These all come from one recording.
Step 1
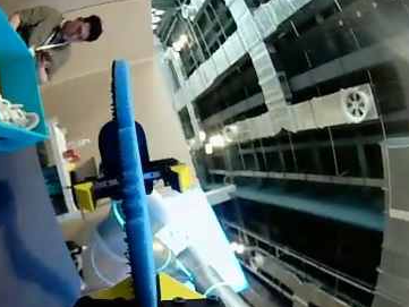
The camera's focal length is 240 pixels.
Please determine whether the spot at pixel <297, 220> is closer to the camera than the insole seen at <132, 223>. No.
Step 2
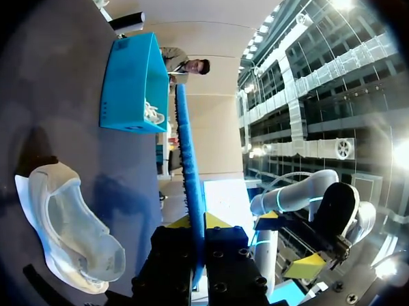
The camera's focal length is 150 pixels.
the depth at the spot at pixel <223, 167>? About 2.45 m.
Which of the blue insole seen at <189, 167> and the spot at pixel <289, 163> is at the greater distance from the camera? The spot at pixel <289, 163>.
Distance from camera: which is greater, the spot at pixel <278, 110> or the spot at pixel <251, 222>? The spot at pixel <278, 110>.
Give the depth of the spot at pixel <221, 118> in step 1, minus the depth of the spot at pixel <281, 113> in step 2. 1.81 m.
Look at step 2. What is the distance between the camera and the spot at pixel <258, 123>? About 6.66 m.
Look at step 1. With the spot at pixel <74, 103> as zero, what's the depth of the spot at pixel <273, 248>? About 3.97 m.
